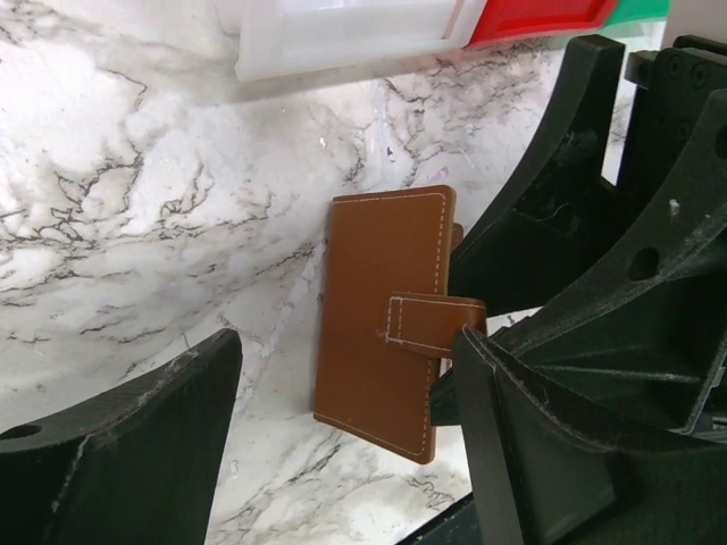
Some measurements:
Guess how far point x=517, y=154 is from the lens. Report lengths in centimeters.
It's about 31.2cm away.
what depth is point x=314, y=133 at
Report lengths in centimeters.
Close to 23.4cm.
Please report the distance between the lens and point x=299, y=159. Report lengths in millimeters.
230mm.
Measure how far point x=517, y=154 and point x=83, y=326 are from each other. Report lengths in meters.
Roughly 0.258m in a straight line.
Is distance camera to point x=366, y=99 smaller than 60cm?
yes
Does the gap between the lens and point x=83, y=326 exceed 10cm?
yes
